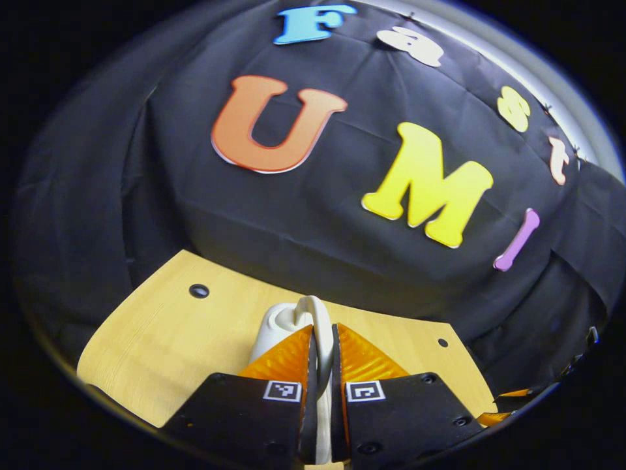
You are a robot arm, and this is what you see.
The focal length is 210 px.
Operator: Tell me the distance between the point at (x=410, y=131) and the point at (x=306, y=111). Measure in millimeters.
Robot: 239mm
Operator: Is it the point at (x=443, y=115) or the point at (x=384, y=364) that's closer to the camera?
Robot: the point at (x=384, y=364)
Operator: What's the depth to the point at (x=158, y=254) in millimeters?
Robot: 534mm
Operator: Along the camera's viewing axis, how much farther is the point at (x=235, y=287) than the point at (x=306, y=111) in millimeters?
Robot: 118mm
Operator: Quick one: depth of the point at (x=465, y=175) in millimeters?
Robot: 410mm
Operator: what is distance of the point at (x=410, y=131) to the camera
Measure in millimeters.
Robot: 380mm
